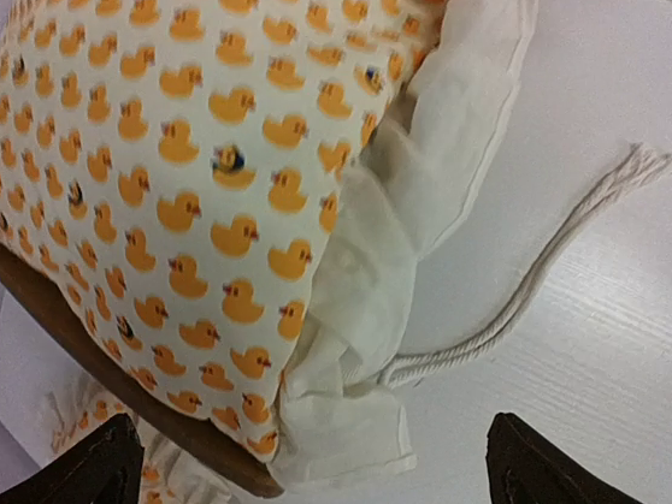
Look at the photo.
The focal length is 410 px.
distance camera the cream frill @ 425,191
17.2 centimeters.

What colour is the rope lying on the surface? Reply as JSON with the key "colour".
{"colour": "white"}

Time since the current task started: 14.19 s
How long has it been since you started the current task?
It has been 14.19 s since I started the current task.

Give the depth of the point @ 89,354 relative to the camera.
18.9 centimeters.

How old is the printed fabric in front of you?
Can't tell from the photo

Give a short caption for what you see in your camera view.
Patterned fabric with ruffled trim

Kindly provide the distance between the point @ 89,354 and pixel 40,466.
33.1 centimeters.

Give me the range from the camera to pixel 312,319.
15.8 centimeters.

